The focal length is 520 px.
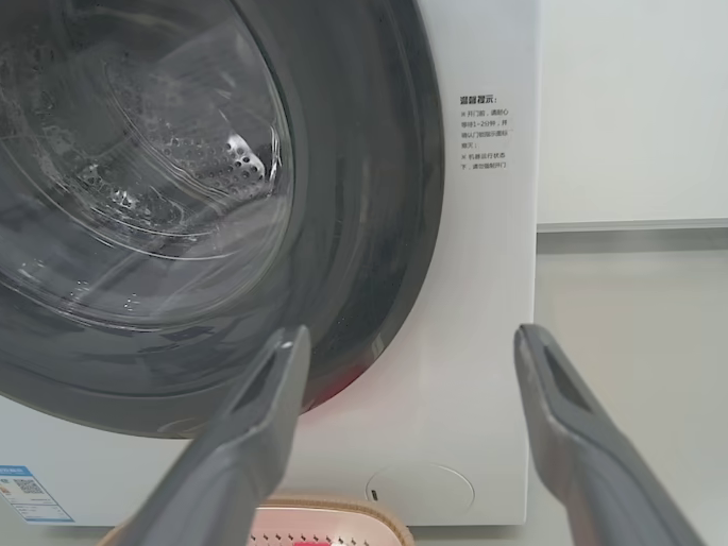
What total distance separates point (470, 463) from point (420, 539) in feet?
0.508

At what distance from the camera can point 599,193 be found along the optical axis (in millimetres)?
1033

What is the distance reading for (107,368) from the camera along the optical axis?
18.07 inches

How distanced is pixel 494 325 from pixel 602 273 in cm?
75.2

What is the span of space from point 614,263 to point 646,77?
372mm

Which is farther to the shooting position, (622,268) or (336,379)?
(622,268)

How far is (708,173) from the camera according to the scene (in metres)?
0.958

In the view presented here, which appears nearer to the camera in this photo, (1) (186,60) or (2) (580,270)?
(1) (186,60)

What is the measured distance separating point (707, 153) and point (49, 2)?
1.017 meters

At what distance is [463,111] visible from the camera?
13.34 inches

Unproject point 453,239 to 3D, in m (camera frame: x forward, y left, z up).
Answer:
(0.382, -0.065, 0.025)

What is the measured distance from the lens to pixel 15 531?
2.316ft

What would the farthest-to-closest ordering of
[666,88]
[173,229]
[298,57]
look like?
[666,88] > [173,229] > [298,57]

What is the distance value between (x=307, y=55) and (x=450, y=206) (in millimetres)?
129

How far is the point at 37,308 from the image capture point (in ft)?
1.531

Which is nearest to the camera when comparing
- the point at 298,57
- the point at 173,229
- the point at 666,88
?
the point at 298,57

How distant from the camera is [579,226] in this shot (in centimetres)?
109.2

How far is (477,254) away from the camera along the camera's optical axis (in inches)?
15.17

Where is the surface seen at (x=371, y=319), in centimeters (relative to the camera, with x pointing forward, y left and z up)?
(39.4, -0.6, -3.4)

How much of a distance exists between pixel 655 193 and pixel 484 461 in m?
0.770

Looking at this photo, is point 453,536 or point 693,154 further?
point 693,154

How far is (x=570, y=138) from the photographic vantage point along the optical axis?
998 mm

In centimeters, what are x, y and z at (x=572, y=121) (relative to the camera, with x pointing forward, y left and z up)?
(98.3, -39.2, 28.6)
